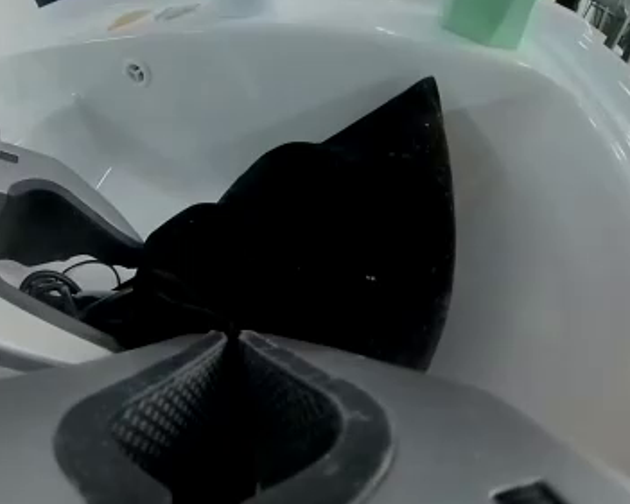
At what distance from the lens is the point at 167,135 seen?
0.639 feet

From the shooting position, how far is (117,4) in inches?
6.00

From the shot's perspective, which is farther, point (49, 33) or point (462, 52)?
point (49, 33)

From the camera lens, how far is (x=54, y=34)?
136 mm

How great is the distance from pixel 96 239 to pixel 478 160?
23.8 centimetres

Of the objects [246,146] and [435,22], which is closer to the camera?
[435,22]

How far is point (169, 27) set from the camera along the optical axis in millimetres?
126

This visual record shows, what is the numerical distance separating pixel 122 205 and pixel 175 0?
0.671ft

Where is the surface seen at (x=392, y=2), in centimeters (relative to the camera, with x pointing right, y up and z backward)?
(6.6, 16.3, -14.2)

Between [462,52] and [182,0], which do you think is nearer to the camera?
[462,52]

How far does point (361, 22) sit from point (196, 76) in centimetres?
11.6

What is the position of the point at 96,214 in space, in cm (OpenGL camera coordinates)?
(-12.4, 1.7, -12.1)

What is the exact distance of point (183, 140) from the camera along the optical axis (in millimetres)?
197

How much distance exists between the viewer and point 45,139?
0.504 feet

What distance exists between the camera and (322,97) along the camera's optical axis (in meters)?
0.15

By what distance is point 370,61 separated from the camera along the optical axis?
131 mm

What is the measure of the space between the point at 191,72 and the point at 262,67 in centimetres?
5.6

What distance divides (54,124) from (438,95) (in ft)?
1.04

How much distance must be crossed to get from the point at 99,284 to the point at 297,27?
246 millimetres

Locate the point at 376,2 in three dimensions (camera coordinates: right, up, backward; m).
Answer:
(0.053, 0.161, -0.140)

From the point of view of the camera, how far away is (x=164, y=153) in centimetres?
21.1
